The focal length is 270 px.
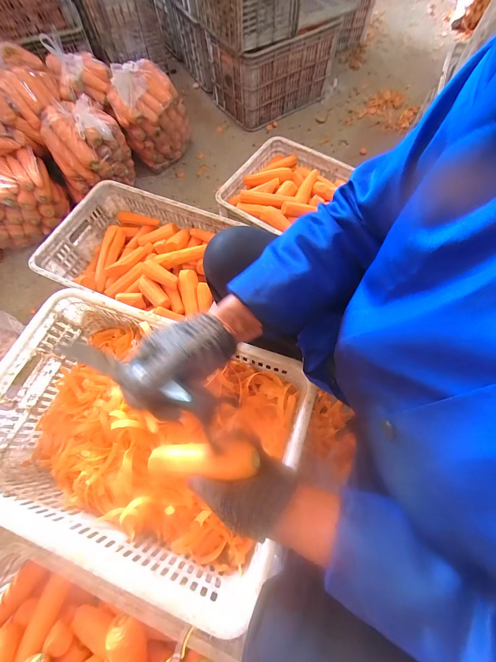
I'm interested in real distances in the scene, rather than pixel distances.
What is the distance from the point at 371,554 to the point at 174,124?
1.491 meters

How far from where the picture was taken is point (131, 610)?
0.419 meters

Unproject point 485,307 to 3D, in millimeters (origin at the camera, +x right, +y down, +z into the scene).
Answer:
(149, -15, 167)

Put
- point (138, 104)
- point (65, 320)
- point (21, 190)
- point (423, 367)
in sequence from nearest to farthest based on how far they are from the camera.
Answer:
point (423, 367), point (65, 320), point (21, 190), point (138, 104)

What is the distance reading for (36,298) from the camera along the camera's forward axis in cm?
99.8

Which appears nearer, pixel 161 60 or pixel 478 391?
pixel 478 391

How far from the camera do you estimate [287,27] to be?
108.2 cm

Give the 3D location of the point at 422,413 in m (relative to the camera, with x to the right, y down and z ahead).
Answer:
(0.150, 0.071, 0.229)

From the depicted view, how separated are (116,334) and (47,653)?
1.887 feet

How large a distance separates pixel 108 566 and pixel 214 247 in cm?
52.8

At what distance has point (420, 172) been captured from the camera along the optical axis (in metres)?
0.245

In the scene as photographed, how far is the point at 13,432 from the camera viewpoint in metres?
0.600

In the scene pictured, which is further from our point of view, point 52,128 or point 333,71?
point 333,71

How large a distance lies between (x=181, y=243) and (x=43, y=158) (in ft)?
2.777

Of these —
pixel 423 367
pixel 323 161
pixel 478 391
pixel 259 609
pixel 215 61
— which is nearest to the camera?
pixel 478 391

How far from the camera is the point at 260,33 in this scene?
1.079 meters

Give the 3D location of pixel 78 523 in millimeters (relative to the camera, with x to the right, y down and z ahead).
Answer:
(-307, 350, 483)

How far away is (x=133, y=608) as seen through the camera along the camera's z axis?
1.377 ft

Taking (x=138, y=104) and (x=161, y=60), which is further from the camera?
(x=161, y=60)

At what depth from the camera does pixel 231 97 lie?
1387 millimetres

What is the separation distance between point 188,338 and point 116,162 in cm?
113.3

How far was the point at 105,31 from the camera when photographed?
168.0 centimetres

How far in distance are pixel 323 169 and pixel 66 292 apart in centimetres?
81.7
